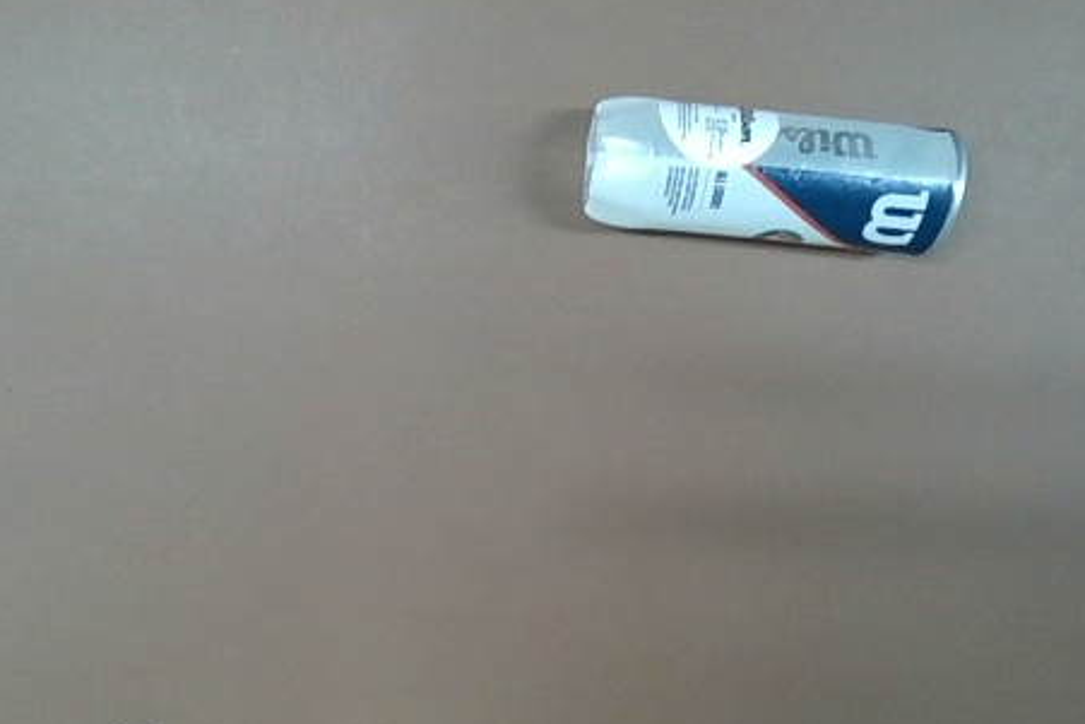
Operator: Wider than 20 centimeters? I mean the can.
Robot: Nope
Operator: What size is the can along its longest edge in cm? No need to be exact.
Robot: 21 centimeters
